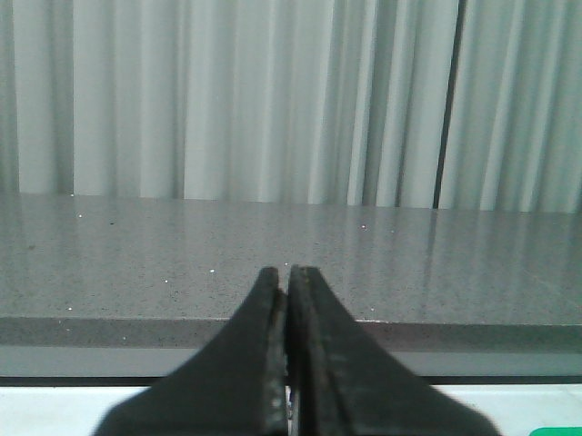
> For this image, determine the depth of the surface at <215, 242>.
0.833 metres or so.
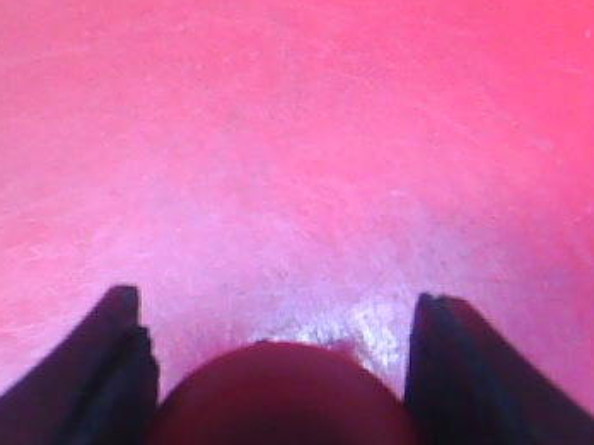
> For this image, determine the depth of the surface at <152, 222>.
0.184 metres or so.
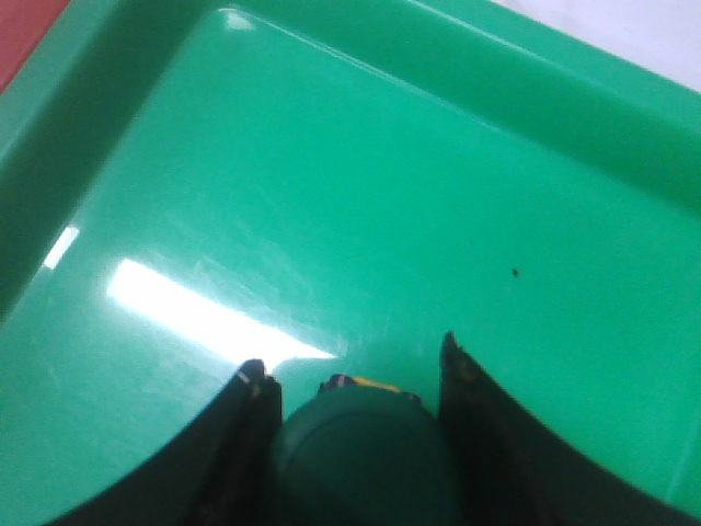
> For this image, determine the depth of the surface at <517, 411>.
0.088 metres or so.
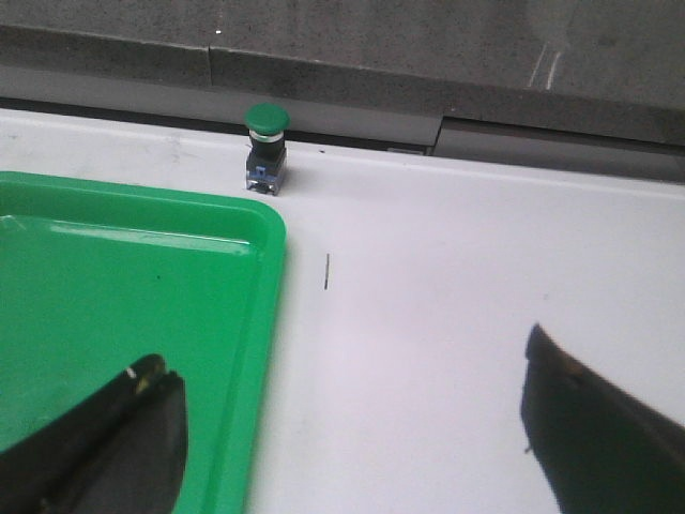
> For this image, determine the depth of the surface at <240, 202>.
0.434 metres or so.
